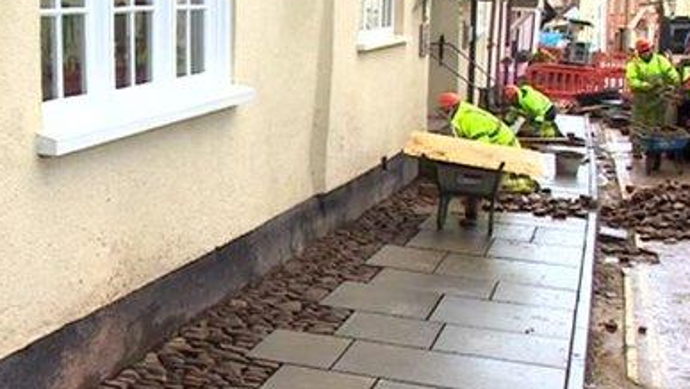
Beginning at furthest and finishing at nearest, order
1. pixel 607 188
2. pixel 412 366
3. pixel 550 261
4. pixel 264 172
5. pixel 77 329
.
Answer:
1. pixel 607 188
2. pixel 550 261
3. pixel 264 172
4. pixel 412 366
5. pixel 77 329

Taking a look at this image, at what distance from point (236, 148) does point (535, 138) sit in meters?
9.80

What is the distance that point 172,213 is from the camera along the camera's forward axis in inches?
246

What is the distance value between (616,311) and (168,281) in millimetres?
3718

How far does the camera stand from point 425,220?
10.6m

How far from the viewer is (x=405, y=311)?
738cm

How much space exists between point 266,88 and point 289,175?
33.0 inches

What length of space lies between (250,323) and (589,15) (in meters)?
74.0

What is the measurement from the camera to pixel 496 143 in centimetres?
1019

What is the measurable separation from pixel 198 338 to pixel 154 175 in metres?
1.01

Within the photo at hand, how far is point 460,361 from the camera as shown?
251 inches

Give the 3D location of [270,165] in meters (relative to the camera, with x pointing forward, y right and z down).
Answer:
(7.85, -0.51, -0.20)

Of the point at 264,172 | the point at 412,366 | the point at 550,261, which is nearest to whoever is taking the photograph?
the point at 412,366

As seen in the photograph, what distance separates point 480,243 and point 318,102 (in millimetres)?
1884

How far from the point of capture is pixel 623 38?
62.1m

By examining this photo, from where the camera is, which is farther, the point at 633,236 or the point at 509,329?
the point at 633,236

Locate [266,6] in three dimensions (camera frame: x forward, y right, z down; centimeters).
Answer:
(758, -51, -122)

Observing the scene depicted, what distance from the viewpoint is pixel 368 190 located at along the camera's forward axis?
1077cm

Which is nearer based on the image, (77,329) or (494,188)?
(77,329)

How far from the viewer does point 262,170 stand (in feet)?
25.2

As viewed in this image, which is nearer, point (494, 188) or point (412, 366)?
point (412, 366)

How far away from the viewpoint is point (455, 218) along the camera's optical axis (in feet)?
35.1

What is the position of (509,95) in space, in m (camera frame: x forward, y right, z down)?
(16.06, 2.23, -1.35)
